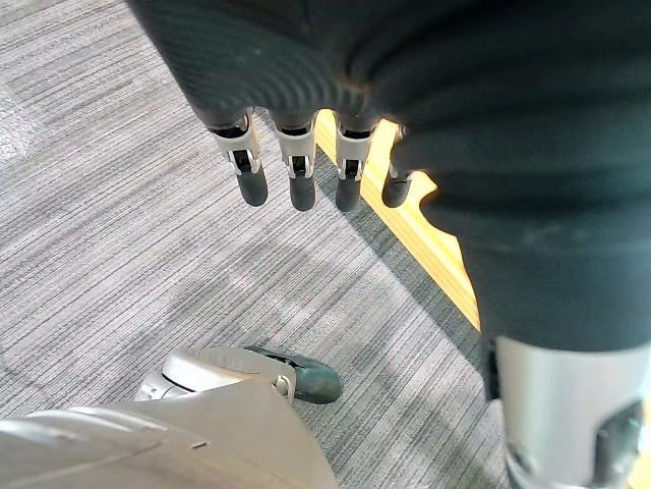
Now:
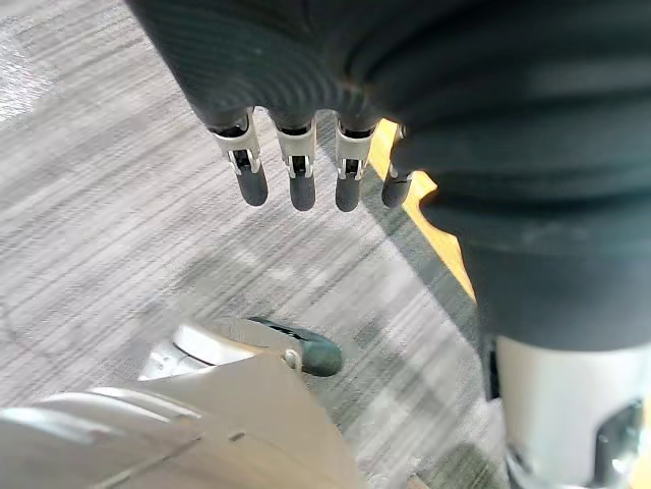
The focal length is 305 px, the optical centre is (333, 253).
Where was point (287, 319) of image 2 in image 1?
[283, 346]
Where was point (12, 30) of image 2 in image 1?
[4, 77]
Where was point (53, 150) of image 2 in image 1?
[46, 190]
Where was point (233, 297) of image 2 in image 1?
[228, 327]
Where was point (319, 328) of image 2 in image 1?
[316, 354]
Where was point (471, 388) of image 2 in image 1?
[474, 408]
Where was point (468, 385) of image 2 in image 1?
[471, 404]
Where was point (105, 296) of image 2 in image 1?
[98, 334]
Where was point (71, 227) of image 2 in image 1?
[64, 266]
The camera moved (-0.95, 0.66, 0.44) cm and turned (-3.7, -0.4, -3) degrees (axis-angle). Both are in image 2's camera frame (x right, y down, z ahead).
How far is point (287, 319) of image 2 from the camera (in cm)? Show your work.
Match in image 1: (283, 346)
Lens distortion: small
Without the rotation = (283, 346) rotated by (3.7, 0.4, 3) degrees = (282, 322)
Parallax in x = 282 − 287 = -5 px, too small to triangulate
Depth by eye ≈ 50.5 cm
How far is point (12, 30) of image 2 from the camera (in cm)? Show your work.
Match in image 1: (4, 77)
Lens distortion: too large to triangulate
Depth by eye ≈ 47.3 cm
